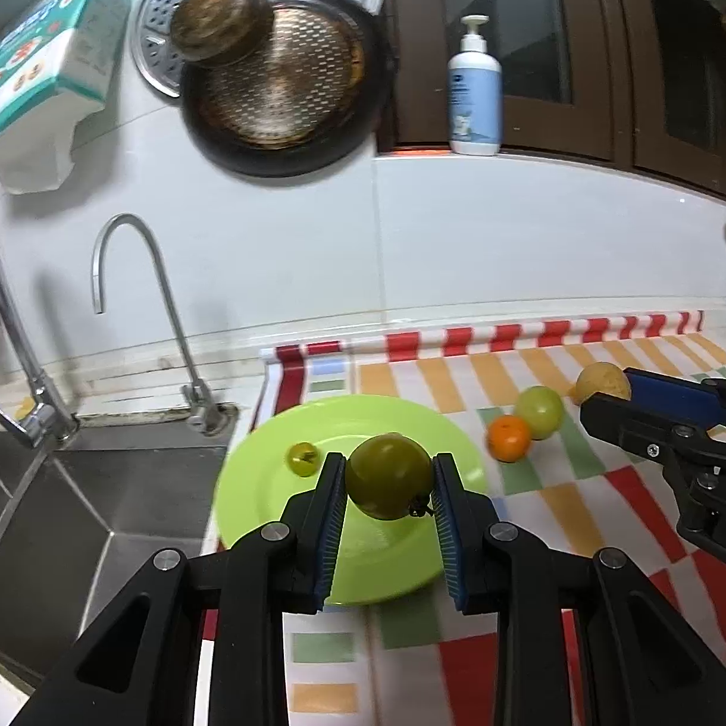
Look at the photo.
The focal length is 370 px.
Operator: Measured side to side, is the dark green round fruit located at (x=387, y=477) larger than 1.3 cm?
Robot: yes
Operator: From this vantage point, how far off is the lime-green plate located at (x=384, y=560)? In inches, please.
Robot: About 8.9 in.
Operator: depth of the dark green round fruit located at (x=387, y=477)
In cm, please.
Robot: 10.8 cm from the camera.
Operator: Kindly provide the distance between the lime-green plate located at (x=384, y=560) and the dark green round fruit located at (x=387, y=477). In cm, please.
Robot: The distance is about 15.4 cm.
